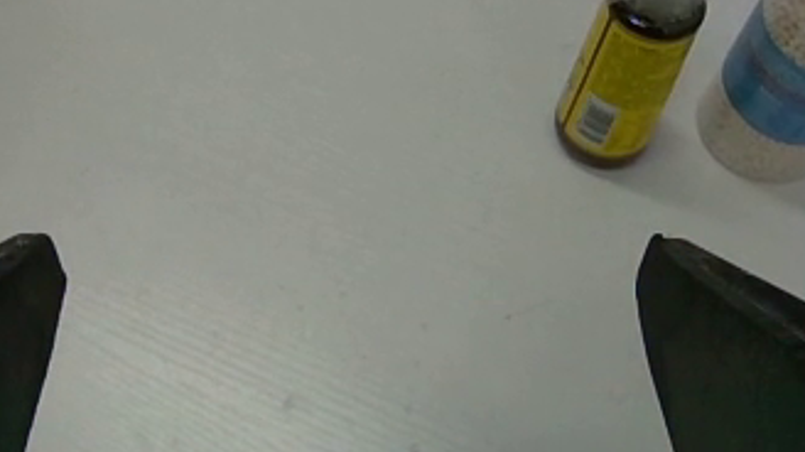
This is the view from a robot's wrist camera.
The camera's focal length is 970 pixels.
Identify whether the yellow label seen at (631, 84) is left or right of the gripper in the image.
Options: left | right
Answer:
right
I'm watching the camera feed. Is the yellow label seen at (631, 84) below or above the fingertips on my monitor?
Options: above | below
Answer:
above
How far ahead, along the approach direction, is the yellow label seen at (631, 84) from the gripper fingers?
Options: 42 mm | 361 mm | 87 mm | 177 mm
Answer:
177 mm
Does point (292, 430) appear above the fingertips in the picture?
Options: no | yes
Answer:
no
